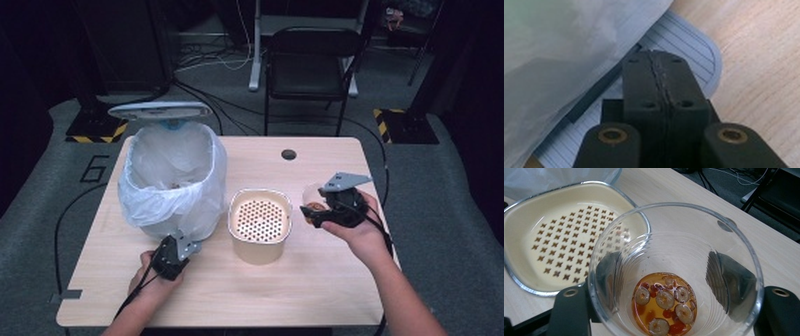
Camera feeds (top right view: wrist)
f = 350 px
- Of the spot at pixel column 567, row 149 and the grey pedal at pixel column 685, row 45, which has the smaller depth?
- The spot at pixel column 567, row 149.
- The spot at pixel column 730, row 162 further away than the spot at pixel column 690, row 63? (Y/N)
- N.
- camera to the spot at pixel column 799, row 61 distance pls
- 4.7 inches.
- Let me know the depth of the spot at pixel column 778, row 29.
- 5.0 inches.
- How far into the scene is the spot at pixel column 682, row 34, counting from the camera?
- 4.9 inches.
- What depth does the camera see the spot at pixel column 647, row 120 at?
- 3.0 inches.
